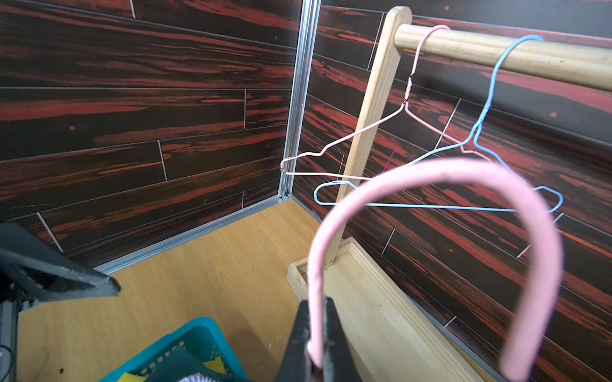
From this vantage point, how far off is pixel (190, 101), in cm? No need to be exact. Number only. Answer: 53
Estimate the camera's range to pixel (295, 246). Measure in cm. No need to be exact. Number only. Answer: 69
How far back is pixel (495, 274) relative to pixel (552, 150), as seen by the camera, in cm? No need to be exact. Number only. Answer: 11
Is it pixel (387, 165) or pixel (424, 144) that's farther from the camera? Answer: pixel (387, 165)
